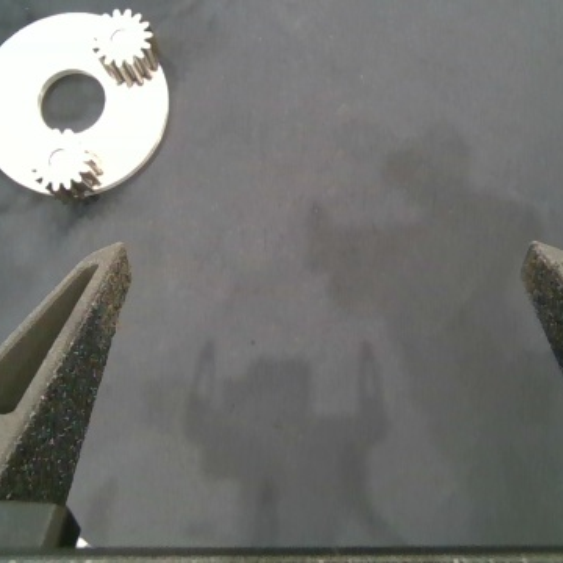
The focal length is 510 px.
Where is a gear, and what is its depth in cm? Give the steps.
Position in the image: (124, 39)
Edge pixels: (96, 53), (152, 43)
Size in pixels = √((152 - 96)² + (53 - 43)²) = 57 px
Actual size ≈ 4.0 cm
Distance = focal length · actual size / size in pixels = 510 · 4.0 / 57 = 35.8 cm
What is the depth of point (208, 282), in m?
0.355
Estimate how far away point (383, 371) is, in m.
0.346
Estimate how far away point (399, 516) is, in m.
0.334
